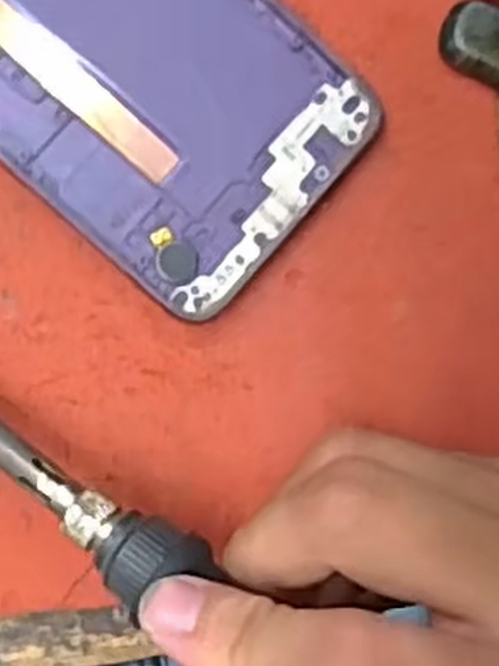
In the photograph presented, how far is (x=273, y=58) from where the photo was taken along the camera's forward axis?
0.262m

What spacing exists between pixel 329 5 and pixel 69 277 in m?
0.097

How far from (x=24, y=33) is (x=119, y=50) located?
0.023 metres

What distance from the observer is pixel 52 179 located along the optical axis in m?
0.250

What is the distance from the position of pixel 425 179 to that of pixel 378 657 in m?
0.135

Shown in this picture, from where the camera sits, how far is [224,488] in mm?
256

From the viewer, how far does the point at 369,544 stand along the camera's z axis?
0.199m

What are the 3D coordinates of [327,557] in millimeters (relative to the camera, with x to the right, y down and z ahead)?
(15, 44, 202)

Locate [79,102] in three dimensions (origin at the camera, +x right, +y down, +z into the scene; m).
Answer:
(-0.041, -0.056, 0.254)

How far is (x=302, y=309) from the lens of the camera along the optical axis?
10.36 inches

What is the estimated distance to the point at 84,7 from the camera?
0.256 meters

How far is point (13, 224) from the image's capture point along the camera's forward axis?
25.5 cm

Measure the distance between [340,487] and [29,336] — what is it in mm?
94

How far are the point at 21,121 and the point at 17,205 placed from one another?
0.020 meters

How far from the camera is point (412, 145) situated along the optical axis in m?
0.272

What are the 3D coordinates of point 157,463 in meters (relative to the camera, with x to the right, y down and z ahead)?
(-0.023, 0.033, 0.255)

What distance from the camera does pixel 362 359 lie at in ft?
0.868

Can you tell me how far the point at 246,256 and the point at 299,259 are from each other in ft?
0.050
